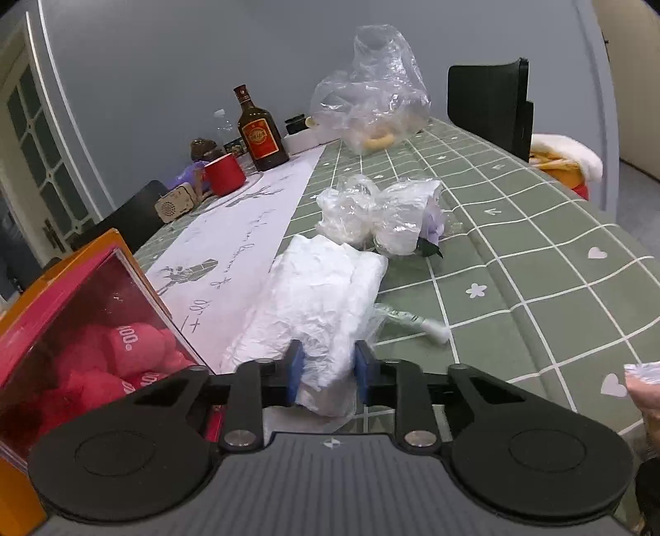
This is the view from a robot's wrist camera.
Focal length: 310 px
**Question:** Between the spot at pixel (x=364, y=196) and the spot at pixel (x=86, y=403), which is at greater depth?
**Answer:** The spot at pixel (x=364, y=196).

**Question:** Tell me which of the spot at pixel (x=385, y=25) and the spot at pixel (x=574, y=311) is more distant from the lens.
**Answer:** The spot at pixel (x=385, y=25).

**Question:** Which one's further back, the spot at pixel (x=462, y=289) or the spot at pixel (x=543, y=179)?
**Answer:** The spot at pixel (x=543, y=179).

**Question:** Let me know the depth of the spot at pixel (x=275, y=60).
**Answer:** 0.765 meters.

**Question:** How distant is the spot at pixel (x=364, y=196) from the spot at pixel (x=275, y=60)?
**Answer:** 0.820 meters.

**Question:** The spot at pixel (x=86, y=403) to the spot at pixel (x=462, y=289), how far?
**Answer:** 0.213 meters.

